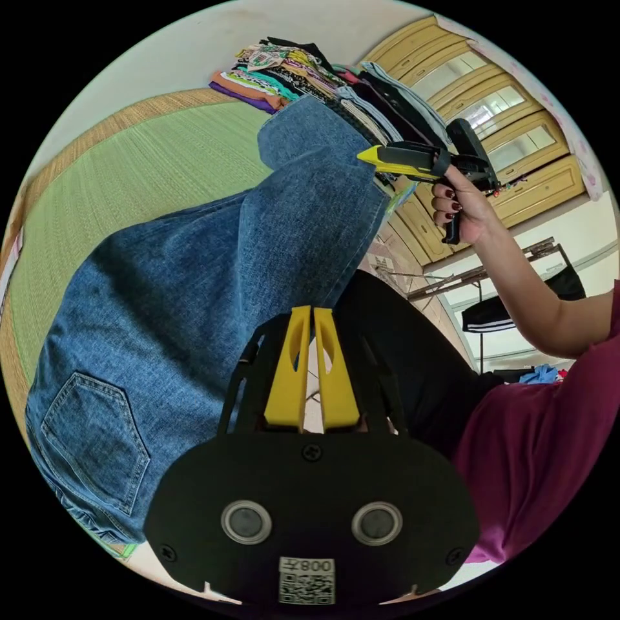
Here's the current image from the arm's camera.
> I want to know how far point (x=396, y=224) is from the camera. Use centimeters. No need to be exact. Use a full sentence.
The camera sees point (x=396, y=224) at a depth of 183 centimeters.
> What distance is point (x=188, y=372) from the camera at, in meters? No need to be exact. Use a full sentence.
Looking through the camera, point (x=188, y=372) is about 0.21 meters away.
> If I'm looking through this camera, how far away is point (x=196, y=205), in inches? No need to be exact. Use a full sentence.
From the lens, point (x=196, y=205) is about 11 inches away.
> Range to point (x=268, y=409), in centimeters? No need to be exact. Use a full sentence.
In this image, the depth of point (x=268, y=409) is roughly 7 centimeters.
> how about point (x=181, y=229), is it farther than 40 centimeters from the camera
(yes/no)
No
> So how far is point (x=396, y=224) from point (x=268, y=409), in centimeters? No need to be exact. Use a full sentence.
A string stretched from point (x=396, y=224) to point (x=268, y=409) would measure 230 centimeters.
